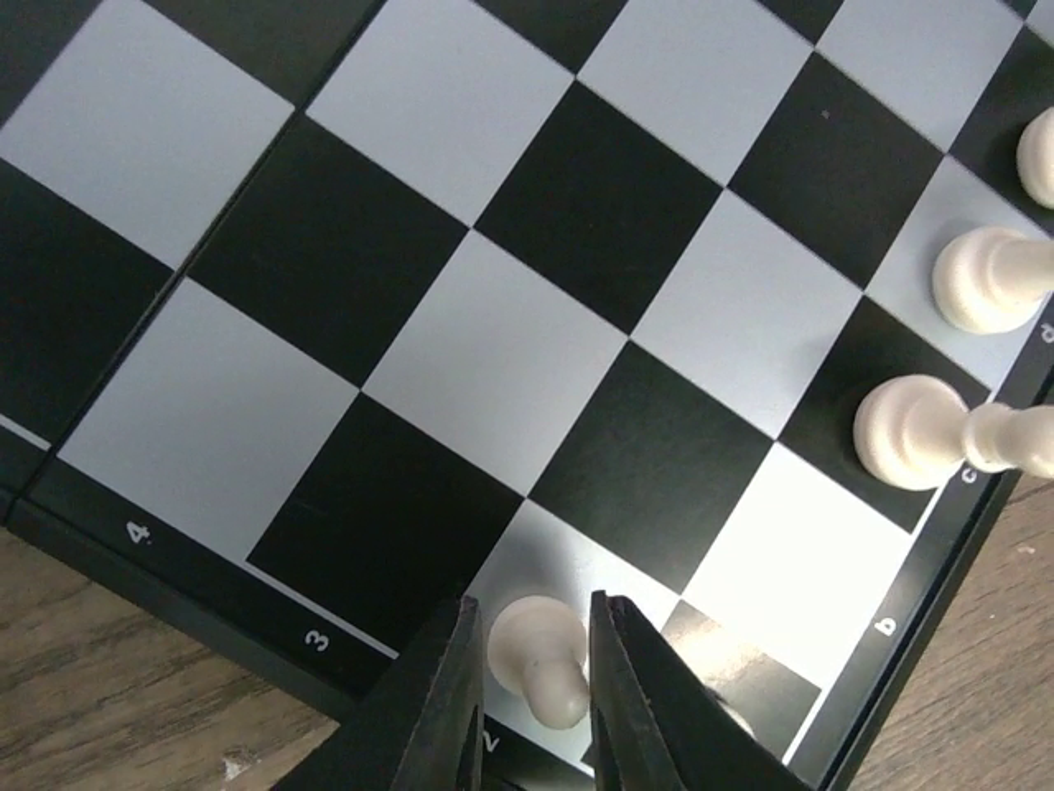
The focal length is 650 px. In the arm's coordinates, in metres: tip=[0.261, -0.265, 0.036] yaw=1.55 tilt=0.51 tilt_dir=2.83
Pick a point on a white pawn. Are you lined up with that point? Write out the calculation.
White pawn: pixel (536, 643)
Spot straight below the gripper: (536, 635)
Error right in the image ≈ 0.000 m
Error up in the image ≈ -0.002 m
Image right, in the arm's axes = (cos(yaw), sin(yaw)) = (cos(1.55), sin(1.55)) = (0.021, 1.000)
Image up, in the arm's axes = (-sin(yaw), cos(yaw)) = (-1.000, 0.021)
Move = error right * image right + error up * image up = 0.000 * (0.021, 1.000) + (-0.002) * (-1.000, 0.021) = (0.002, 0.000) m
New position = tip + move = (0.261, -0.265) + (0.002, 0.000) = (0.263, -0.265) m
Length of the move = sqrt(0.002^2 + 0.000^2) = 0.002 m
Lined up (within 0.02 m)? 0.002 < 0.02, so yes
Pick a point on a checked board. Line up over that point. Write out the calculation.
Checked board: pixel (407, 304)
Spot straight below the gripper: (536, 635)
Error right in the image ≈ -0.019 m
Error up in the image ≈ 0.051 m
Image right, in the arm's axes = (cos(yaw), sin(yaw)) = (cos(1.55), sin(1.55)) = (0.021, 1.000)
Image up, in the arm's axes = (-sin(yaw), cos(yaw)) = (-1.000, 0.021)
Move = error right * image right + error up * image up = -0.019 * (0.021, 1.000) + 0.051 * (-1.000, 0.021) = (-0.051, -0.018) m
New position = tip + move = (0.261, -0.265) + (-0.051, -0.018) = (0.210, -0.283) m
Length of the move = sqrt((-0.051)^2 + (-0.018)^2) = 0.054 m
Lined up before the move (within 0.02 m)? 0.054 >= 0.02, so no
